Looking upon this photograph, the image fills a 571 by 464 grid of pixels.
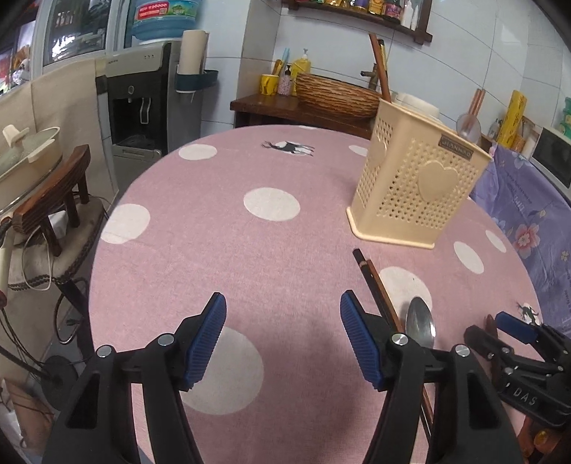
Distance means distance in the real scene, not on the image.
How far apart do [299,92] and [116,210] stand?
0.820 meters

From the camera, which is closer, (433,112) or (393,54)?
(433,112)

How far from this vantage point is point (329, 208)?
0.298m

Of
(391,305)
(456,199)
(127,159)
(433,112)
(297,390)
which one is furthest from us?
(127,159)

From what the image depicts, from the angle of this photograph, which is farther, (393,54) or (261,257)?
(393,54)

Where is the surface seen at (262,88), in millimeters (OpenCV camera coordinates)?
(-109, -692, 943)

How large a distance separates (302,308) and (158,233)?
0.538 feet

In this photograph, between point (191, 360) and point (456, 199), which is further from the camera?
point (456, 199)

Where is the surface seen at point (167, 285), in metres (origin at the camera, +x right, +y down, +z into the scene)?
(-0.101, 0.046, 0.173)

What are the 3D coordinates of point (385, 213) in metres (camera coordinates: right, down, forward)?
(0.113, -0.021, 0.240)

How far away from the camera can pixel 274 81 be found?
3.014 ft

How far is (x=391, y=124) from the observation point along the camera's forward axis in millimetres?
182

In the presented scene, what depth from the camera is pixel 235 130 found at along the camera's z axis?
47.8cm

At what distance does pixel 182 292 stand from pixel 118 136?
922 mm

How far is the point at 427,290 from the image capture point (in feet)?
0.704

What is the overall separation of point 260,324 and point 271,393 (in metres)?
0.056

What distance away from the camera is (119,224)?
21.3 cm

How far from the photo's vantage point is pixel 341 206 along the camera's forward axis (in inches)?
12.06

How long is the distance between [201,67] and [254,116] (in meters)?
0.290

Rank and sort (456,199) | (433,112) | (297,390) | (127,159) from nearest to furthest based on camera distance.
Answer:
(297,390) < (456,199) < (433,112) < (127,159)

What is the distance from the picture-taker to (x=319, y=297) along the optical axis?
0.632 feet

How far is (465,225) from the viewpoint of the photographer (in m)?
0.350

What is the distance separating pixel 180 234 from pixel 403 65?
128.1 centimetres
